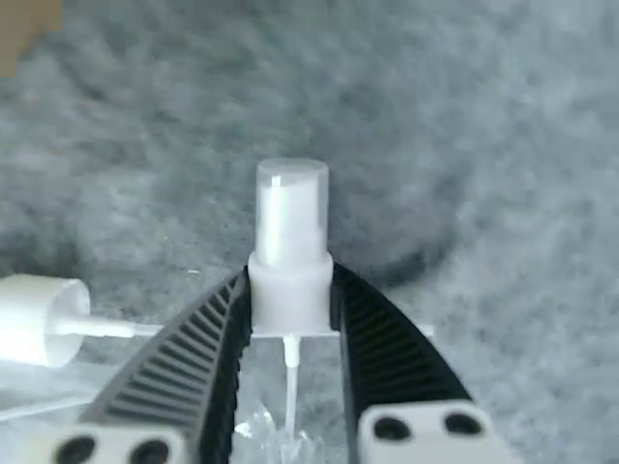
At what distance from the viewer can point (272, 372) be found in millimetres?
143

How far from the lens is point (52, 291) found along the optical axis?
4.84 inches

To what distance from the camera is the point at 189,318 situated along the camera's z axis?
10.5 cm

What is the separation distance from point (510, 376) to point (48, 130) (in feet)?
0.509

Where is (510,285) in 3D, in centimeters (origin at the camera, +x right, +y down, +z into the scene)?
(6.0, 1.5, 13.0)

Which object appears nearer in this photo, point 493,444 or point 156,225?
point 493,444

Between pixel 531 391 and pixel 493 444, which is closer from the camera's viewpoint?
pixel 493 444

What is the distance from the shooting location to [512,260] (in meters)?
0.126

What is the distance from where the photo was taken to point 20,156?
11.4 centimetres

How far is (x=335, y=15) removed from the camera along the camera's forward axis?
10.0 centimetres

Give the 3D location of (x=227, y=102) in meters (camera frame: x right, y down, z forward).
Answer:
(-0.020, -0.033, 0.109)

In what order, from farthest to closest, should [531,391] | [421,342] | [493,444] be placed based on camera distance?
[531,391] > [421,342] > [493,444]

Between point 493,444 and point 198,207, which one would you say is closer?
point 493,444

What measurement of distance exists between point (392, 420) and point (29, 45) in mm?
114

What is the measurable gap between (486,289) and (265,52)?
0.091m

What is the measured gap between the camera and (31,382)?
0.482 feet

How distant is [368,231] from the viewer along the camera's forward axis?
0.122 metres

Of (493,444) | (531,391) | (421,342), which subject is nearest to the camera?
(493,444)

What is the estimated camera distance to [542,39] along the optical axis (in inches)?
3.97

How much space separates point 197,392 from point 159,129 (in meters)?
0.065

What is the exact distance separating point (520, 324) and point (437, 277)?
0.105ft

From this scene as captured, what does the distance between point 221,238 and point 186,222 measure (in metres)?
0.011

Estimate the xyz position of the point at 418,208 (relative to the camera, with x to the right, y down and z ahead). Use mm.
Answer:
(30, -8, 120)
